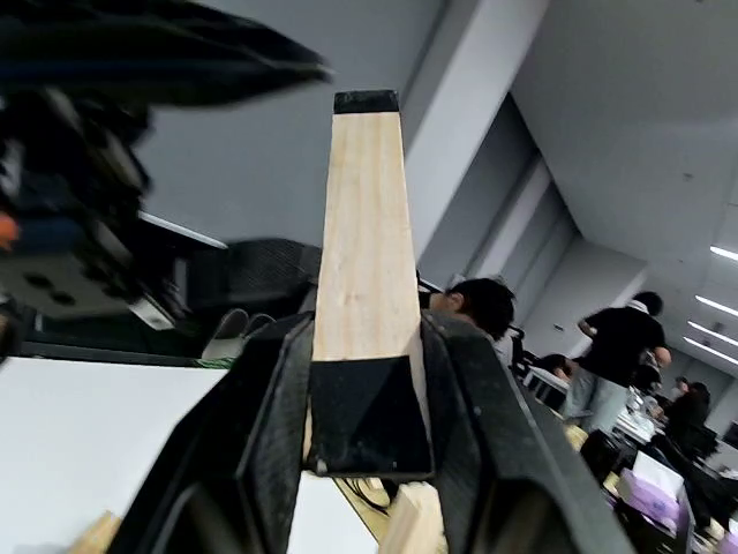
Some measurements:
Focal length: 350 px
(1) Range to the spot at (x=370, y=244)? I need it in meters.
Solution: Roughly 0.113 m
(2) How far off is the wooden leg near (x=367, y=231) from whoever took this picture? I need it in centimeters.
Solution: Roughly 11.5 cm
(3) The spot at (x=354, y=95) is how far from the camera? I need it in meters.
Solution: Roughly 0.148 m
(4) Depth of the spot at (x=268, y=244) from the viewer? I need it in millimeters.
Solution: Roughly 166 mm
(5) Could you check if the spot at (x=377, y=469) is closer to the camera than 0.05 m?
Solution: No
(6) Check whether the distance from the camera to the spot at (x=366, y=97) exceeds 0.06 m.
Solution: Yes
